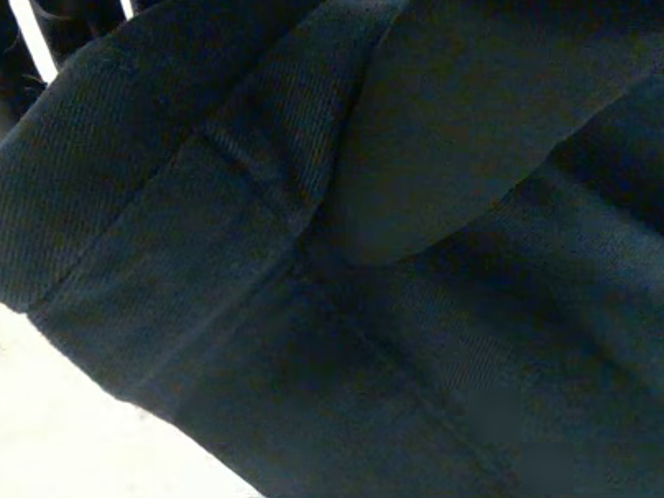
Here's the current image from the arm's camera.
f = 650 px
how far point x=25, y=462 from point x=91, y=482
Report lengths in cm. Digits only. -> 8
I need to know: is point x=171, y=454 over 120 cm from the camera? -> Nope.
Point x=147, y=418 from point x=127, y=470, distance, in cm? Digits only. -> 6
